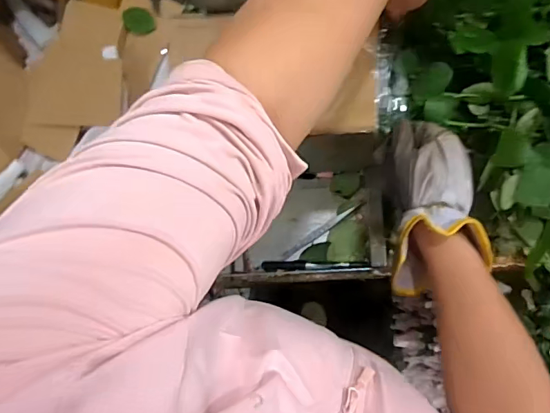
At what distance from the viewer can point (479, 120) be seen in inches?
18.58

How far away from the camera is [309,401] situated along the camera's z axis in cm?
24.4

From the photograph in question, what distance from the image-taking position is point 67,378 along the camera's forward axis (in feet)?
0.479

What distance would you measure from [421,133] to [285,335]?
0.251 meters

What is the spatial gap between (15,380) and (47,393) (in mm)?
10

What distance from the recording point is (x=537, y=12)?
465 millimetres

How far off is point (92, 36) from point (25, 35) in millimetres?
122

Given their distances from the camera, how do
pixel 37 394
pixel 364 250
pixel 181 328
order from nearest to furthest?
pixel 37 394 < pixel 181 328 < pixel 364 250

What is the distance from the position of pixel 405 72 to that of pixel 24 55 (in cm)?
56.5

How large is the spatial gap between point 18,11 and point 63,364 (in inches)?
28.59

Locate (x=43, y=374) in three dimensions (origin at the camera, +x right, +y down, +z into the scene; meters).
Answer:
(-0.074, 0.055, 0.145)

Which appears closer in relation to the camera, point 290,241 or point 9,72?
point 290,241

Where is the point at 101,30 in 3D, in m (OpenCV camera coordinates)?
(-0.232, -0.233, 0.675)

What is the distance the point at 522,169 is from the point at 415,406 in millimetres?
245

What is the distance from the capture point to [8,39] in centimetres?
72.0

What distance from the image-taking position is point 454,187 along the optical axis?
1.302 ft

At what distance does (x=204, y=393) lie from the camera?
20.3cm

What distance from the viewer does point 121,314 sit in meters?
0.175

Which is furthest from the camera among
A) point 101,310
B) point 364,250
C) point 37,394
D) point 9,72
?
point 9,72

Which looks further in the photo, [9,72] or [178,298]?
[9,72]

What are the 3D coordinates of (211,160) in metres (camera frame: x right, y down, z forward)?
(-0.029, -0.020, 0.224)

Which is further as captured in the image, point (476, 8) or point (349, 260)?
point (349, 260)

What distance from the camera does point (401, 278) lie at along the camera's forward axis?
0.432 m
